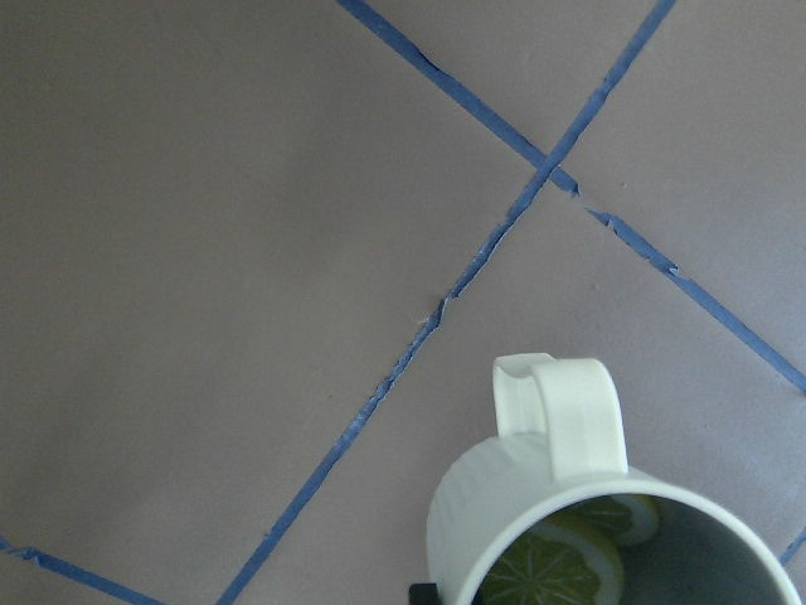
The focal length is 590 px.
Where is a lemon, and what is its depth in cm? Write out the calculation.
Location: (627, 517)
Edge pixels: (584, 519), (659, 519)
Apparent span = 659 - 584 = 75 px
Real span ≈ 2.3 cm
Depth = focal length · real span / apparent span = 590 · 2.3 / 75 = 18.1 cm
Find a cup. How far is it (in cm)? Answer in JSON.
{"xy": [558, 454], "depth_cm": 13.8}
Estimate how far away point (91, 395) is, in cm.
35.9
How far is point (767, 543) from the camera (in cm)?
49.5
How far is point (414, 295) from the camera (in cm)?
38.2
